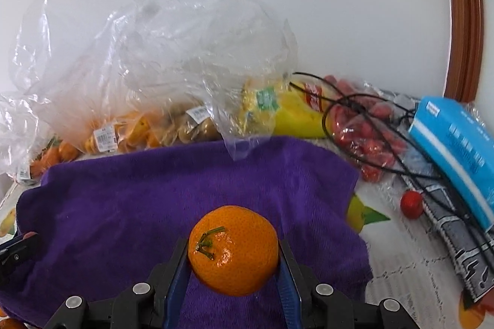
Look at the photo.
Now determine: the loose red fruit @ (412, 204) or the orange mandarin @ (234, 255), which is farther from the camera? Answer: the loose red fruit
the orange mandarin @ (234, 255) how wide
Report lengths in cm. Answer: 4.1 centimetres
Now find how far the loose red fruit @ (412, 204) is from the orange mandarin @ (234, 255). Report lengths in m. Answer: 0.182 metres
